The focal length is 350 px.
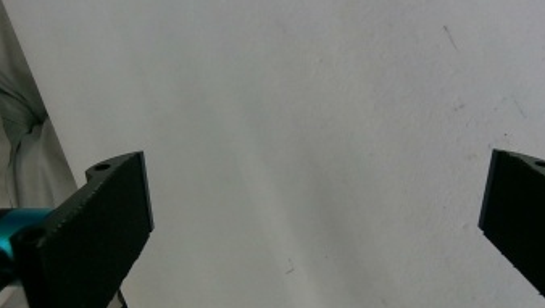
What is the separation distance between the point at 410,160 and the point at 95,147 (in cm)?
19.0

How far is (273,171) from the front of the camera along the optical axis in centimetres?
20.5

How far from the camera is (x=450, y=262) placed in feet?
0.622

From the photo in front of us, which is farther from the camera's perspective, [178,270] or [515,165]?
[178,270]

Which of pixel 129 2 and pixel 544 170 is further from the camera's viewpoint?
pixel 129 2

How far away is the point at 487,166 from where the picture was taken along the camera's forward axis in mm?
188

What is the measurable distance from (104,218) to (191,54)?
6.13 inches

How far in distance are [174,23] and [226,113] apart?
2.60 inches

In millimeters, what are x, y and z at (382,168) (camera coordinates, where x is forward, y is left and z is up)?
(196, -62, -8)

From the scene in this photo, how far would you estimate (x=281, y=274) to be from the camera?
203 mm

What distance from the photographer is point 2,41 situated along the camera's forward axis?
37.7 cm

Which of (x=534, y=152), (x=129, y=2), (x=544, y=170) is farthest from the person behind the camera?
(x=129, y=2)

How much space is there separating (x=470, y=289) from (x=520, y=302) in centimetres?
2.5

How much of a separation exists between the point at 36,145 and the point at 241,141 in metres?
0.279

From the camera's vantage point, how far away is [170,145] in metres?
0.214

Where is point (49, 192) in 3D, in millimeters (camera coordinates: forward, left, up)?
(340, 215, -37)

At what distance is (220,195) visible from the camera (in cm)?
20.9

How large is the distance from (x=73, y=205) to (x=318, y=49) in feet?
0.538

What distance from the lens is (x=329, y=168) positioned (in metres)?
0.200

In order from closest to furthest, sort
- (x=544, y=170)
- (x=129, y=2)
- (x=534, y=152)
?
(x=544, y=170)
(x=534, y=152)
(x=129, y=2)

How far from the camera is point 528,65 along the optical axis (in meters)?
0.185

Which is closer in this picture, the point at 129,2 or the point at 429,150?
the point at 429,150

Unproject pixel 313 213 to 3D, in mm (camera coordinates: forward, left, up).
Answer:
(201, -23, -34)
